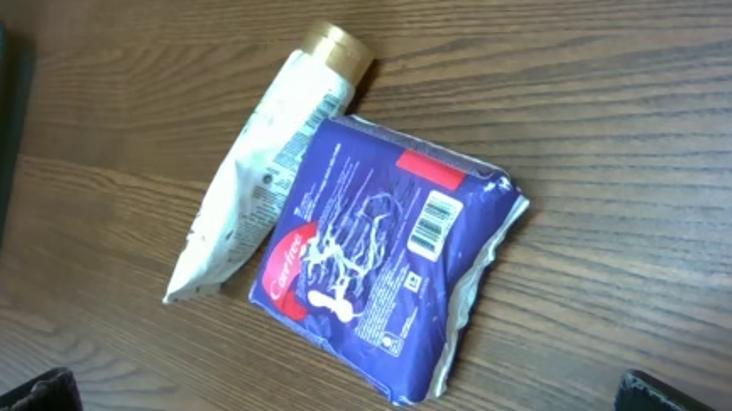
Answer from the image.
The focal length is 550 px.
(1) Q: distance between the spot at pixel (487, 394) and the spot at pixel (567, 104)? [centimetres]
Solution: 17.0cm.
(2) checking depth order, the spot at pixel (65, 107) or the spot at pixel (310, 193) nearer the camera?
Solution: The spot at pixel (310, 193).
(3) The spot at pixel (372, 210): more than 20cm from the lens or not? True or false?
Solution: True.
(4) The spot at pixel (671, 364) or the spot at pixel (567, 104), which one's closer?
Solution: The spot at pixel (671, 364).
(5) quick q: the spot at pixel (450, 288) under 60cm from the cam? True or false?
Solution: True.
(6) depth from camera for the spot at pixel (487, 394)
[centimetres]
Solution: 31.2cm.
